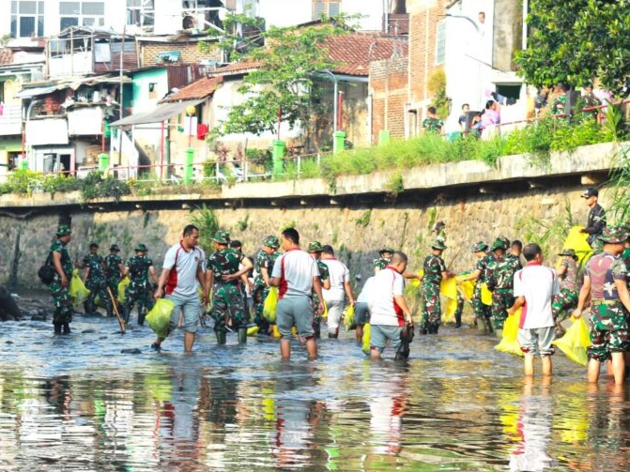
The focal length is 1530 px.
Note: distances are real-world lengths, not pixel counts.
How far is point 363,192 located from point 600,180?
12738 millimetres

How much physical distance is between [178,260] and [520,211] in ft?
37.1

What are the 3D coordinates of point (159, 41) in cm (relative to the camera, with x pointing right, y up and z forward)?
(-785, 978, 7705)

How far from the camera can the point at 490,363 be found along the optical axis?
19.7 m

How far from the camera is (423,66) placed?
1968 inches

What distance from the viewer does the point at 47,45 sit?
261 feet

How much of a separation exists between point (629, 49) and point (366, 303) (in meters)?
6.70

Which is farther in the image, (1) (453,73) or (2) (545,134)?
(1) (453,73)

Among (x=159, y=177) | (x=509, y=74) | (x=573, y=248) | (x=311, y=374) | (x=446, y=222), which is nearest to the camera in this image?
(x=311, y=374)

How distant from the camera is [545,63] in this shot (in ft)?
87.0

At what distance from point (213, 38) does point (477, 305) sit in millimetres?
47877

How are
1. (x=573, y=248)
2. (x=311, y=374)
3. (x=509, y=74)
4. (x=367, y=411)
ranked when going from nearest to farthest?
(x=367, y=411), (x=311, y=374), (x=573, y=248), (x=509, y=74)

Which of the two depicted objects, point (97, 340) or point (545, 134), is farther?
point (545, 134)

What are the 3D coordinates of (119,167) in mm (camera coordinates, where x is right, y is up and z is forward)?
(-7122, 2500, 55669)

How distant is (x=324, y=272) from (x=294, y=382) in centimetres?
776

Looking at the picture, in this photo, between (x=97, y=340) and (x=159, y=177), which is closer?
(x=97, y=340)

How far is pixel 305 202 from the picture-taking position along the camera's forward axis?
43.3 meters

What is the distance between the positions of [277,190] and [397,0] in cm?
3044

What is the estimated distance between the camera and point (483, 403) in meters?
13.9

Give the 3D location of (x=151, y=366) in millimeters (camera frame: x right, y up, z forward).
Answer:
(-1907, -1524, 17781)

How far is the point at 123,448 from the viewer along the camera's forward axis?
10105 millimetres

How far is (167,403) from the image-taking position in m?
13.3

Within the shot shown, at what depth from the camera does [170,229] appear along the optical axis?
53279mm
